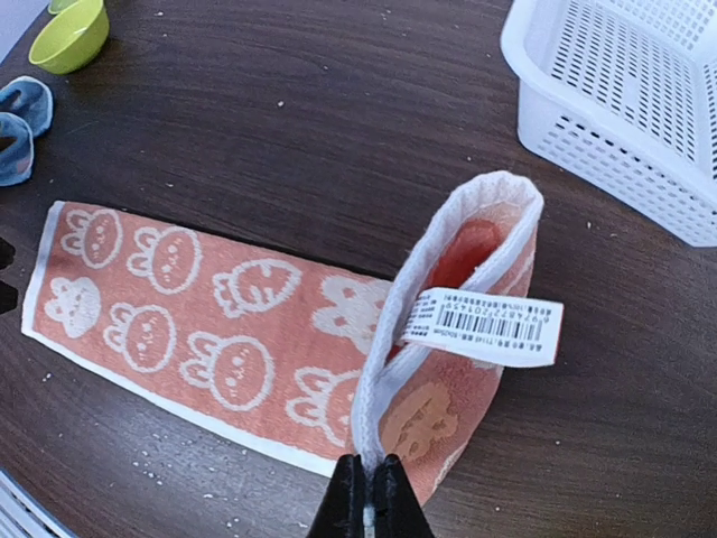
distance camera to pixel [352, 43] - 31 centimeters
depth to pixel [309, 307] - 24 centimeters
viewer distance to pixel [285, 92] - 30 centimeters
range to pixel [105, 456] - 22 centimeters
pixel [105, 456] ↔ pixel [352, 43] distance - 41 centimeters
distance from camera to pixel [546, 267] - 25 centimeters
pixel [307, 276] camera range - 24 centimeters
depth at pixel [590, 376] - 23 centimeters
